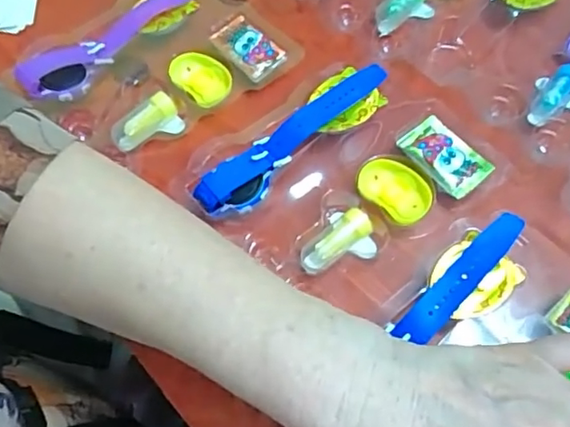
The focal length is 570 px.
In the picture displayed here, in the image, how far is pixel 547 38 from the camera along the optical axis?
1.292 ft

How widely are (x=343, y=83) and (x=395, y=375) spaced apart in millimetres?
210

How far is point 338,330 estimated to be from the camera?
9.29 inches

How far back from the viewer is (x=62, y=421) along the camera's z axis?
0.360 meters

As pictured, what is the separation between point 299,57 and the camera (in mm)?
392

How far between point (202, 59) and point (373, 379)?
0.261 m

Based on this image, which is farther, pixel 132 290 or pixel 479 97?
pixel 479 97

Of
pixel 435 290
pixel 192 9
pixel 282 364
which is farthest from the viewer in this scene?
pixel 192 9

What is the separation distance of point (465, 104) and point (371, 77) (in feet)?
0.211

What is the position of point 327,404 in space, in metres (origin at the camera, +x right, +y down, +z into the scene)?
(0.016, 0.073, 0.218)

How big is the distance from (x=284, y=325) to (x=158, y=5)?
10.99 inches

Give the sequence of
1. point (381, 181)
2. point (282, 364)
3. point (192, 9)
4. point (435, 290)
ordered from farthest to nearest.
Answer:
point (192, 9) > point (381, 181) > point (435, 290) > point (282, 364)

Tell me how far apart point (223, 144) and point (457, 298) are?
0.552 ft

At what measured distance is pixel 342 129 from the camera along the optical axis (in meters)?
0.366

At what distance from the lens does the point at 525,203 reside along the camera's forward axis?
0.352m

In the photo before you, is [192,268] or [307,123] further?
[307,123]

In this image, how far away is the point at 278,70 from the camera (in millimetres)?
391

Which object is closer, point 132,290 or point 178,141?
point 132,290

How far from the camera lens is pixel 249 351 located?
22.4cm

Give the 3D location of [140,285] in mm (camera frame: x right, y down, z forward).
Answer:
(-59, 29, 231)

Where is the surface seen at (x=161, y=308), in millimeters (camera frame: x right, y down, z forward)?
(-50, 38, 231)

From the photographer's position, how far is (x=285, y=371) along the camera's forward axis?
22.1 cm

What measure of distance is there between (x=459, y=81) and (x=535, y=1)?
0.296 feet
